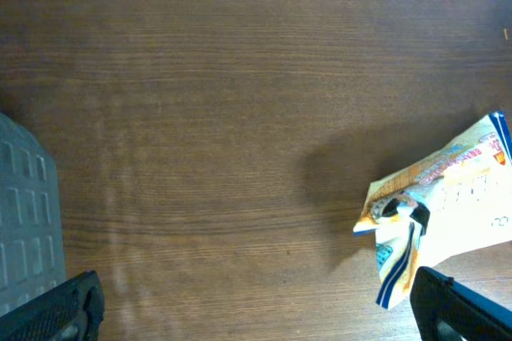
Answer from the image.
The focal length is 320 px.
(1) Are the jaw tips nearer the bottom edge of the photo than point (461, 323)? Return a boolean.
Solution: False.
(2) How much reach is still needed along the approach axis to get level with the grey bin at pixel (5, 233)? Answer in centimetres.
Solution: About 10.4 centimetres along the axis.
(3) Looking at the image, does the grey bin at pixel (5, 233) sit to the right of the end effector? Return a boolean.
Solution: False
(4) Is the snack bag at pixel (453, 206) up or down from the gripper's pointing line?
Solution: Move the gripper down.
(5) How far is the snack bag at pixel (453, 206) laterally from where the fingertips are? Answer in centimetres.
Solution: 18.6 centimetres right, approximately.
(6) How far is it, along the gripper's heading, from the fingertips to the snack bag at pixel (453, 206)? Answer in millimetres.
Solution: That'd be 184 millimetres.
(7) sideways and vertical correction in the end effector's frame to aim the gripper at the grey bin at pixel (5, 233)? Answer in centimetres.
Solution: Go 17.5 centimetres left and 5.9 centimetres down.
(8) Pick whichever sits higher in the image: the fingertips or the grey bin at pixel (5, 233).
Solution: In the image, the grey bin at pixel (5, 233) appears higher than the fingertips.
